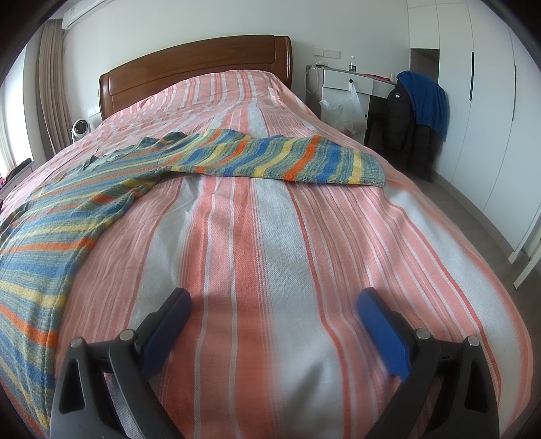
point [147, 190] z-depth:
18.1 cm
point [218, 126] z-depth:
33.2 cm
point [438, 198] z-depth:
124.6 cm
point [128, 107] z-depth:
116.9 cm
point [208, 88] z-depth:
107.2 cm
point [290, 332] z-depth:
8.4 cm
